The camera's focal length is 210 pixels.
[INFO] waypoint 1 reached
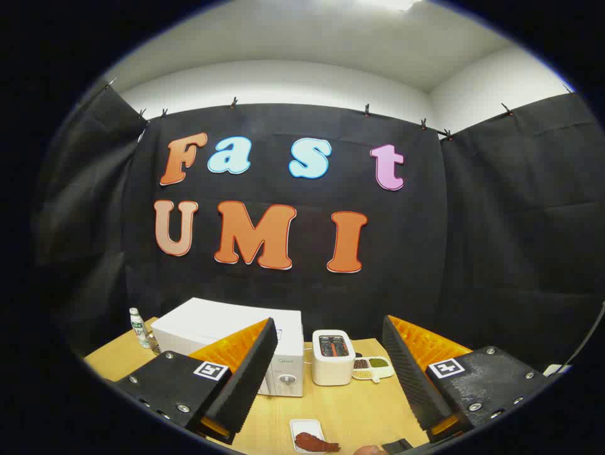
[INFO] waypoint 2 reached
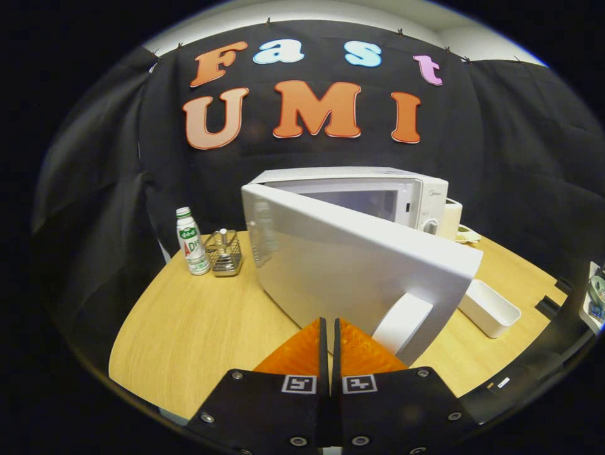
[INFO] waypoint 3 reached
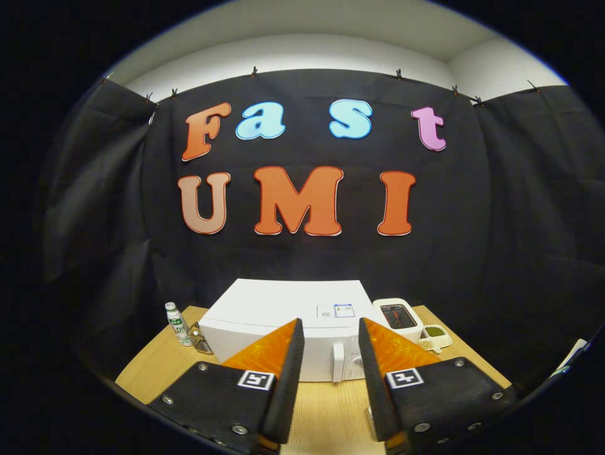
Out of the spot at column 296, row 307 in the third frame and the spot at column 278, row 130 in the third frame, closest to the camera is the spot at column 296, row 307 in the third frame.
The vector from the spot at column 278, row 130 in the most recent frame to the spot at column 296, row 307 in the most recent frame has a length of 757 millimeters.
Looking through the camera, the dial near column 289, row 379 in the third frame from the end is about 356 millimeters away.
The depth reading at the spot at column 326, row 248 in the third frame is 820 millimeters.
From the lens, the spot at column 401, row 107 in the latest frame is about 713 millimeters away.
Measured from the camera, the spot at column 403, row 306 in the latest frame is 523 millimeters away.
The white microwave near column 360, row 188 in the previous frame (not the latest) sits 357 millimeters from the camera.
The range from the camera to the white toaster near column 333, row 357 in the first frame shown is 434 millimeters.
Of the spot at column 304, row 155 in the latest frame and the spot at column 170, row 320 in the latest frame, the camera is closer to the spot at column 170, row 320 in the latest frame.
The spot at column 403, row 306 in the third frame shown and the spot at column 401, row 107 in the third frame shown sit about 944 millimeters from each other.
